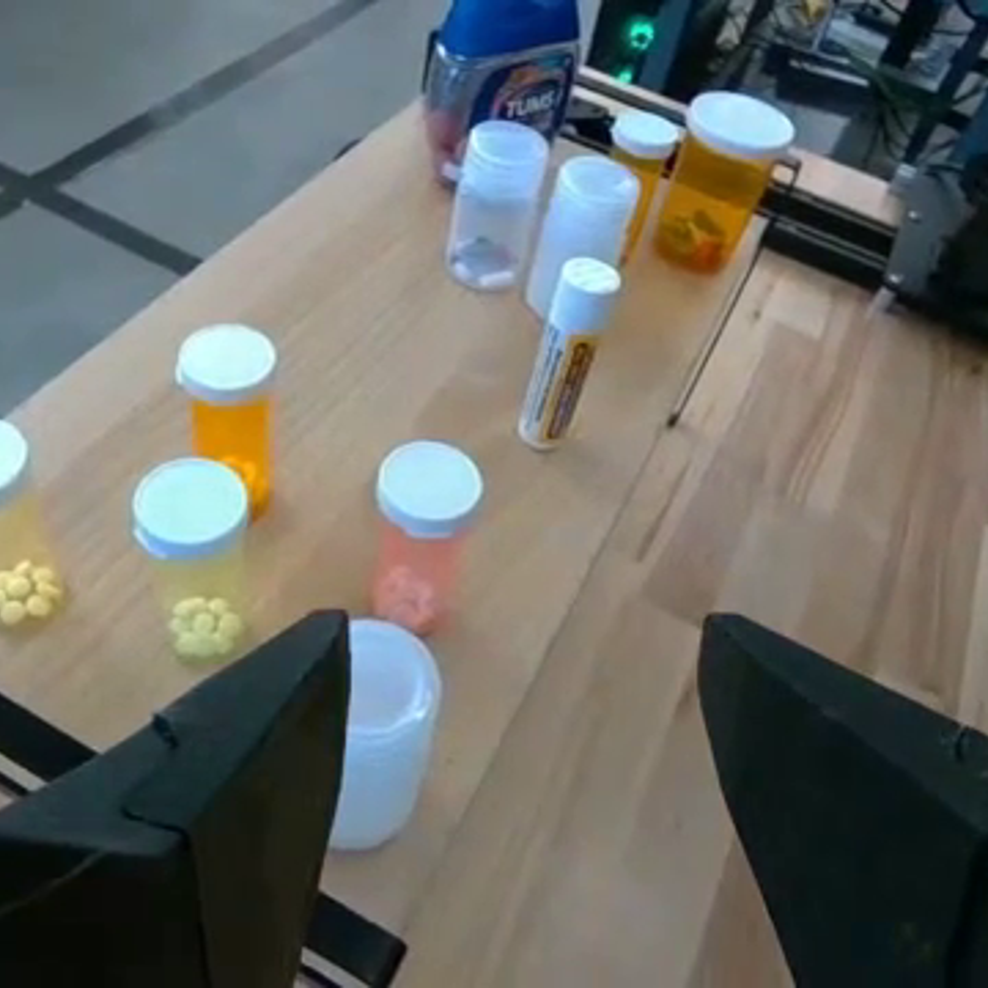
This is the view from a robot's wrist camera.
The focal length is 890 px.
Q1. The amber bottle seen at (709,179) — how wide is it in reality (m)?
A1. Approx. 0.040 m.

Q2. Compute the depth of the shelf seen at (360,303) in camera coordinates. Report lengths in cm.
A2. Approx. 36.2 cm.

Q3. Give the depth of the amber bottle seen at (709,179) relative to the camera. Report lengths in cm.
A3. Approx. 38.3 cm.

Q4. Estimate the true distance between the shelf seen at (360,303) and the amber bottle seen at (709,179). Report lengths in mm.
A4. Approx. 161 mm.

